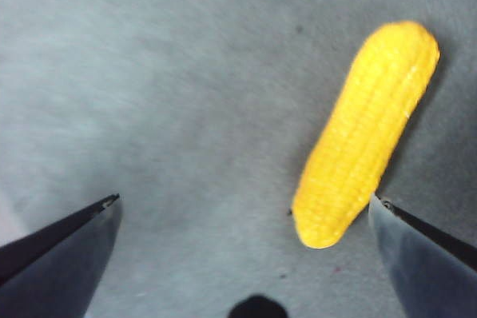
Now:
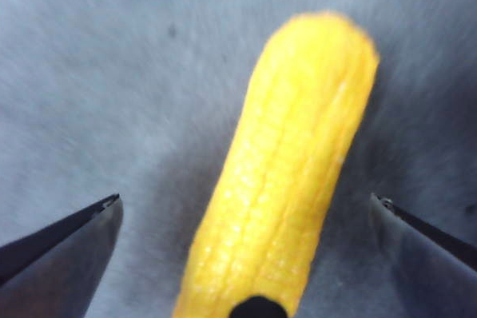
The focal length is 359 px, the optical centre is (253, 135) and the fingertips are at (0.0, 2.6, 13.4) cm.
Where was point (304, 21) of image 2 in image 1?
[392, 27]
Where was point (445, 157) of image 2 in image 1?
out of view
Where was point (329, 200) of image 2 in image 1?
[397, 139]
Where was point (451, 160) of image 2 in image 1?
out of view
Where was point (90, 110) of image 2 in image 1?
[244, 79]
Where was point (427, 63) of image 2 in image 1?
out of view
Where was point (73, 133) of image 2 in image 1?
[233, 93]
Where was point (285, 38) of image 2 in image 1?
[379, 37]
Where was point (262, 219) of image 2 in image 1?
[353, 145]
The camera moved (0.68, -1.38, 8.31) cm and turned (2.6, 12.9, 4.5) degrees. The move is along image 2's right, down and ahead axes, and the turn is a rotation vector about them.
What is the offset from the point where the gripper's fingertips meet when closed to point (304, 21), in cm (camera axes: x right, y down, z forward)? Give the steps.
Match in image 1: (392, 27)
Lens distortion: small
Without the rotation = (392, 27) rotated by (-2.6, -12.9, -4.5) degrees = (297, 43)
Shift in y = 43 - 21 = 22 px
Pixels from centre = 43 - 135 = -92 px
Depth = (focal length * move down - pixels from centre * move ahead) / shift = (359 * (-1.38) - (-92) * 8.31) / 22 = (-495.42 - (-764.52)) / 22 = 269.1 / 22 = 12.2 cm
Right of the camera = (x - centre x) * depth / focal length = (304 - 253) * 12.2 / 359 = 1.7 cm
Down from the camera = (y - centre y) * depth / focal length = (21 - 135) * 12.2 / 359 = -3.9 cm
From the fingertips = (right, down, depth) - fingertips = (1.7, -3.9, 12.2) - (0.0, 2.6, 13.4) = (1.7, -6.5, -1.2) cm
Between the fingers? no
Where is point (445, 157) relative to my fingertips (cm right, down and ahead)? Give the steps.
Match in image 1: out of view, so can't triangulate
Estimated depth ≈ 14.1 cm
Right of the camera = (x - centre x) * depth / focal length = (445 - 253) * 14.1 / 359 = 7.5 cm
Down from the camera = (y - centre y) * depth / focal length = (157 - 135) * 14.1 / 359 = 0.9 cm
From the fingertips = (right, down, depth) - fingertips = (7.5, 0.9, 14.1) - (0.0, 2.6, 13.4) = (7.5, -1.7, 0.7) cm
Between the fingers? no
